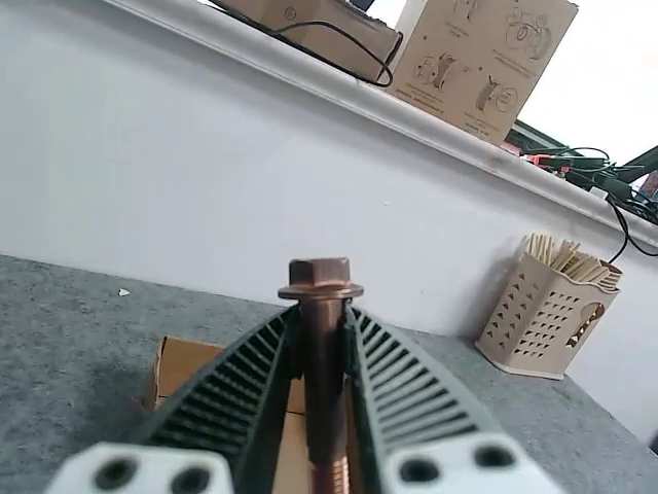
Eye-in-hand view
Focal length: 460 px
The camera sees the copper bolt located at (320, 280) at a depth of 12cm.
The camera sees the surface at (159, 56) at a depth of 40cm.
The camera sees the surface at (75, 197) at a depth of 42cm.
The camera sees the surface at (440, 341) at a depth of 67cm.
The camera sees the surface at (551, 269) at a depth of 61cm.
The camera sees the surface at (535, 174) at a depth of 58cm.
